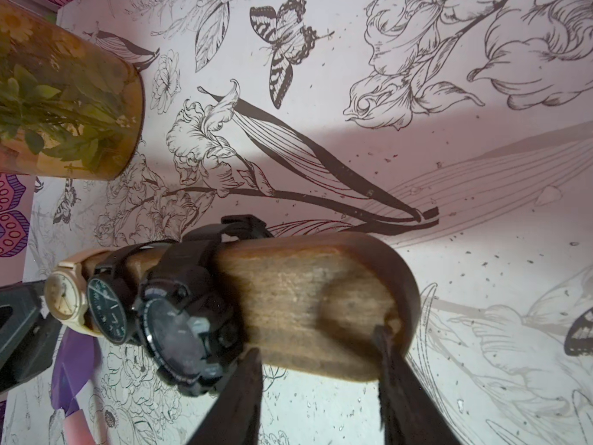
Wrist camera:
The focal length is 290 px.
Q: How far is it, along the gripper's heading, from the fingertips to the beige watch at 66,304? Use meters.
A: I'd say 0.076 meters.
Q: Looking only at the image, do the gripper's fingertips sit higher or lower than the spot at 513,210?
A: In the image, the gripper's fingertips appear lower than the spot at 513,210.
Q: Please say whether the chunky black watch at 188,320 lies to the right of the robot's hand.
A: Nope
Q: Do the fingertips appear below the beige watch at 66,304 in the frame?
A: Yep.
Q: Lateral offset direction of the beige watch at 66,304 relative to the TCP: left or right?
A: The beige watch at 66,304? left.
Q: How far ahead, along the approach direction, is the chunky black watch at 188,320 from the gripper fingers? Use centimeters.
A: Looks like 2.2 centimeters.
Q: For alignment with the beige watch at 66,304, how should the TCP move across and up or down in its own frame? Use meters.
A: Move 0.164 meters to the left and 0.053 meters down.
